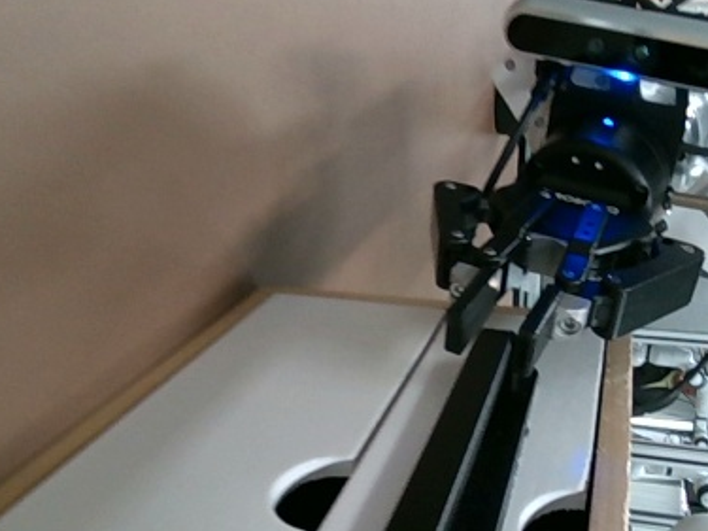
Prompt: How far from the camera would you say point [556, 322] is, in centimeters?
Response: 33

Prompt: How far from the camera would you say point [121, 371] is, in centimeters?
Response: 32

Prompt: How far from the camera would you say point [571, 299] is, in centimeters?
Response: 33

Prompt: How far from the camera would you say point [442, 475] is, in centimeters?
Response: 20

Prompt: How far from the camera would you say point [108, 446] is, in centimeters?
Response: 29

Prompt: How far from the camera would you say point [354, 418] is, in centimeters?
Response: 30

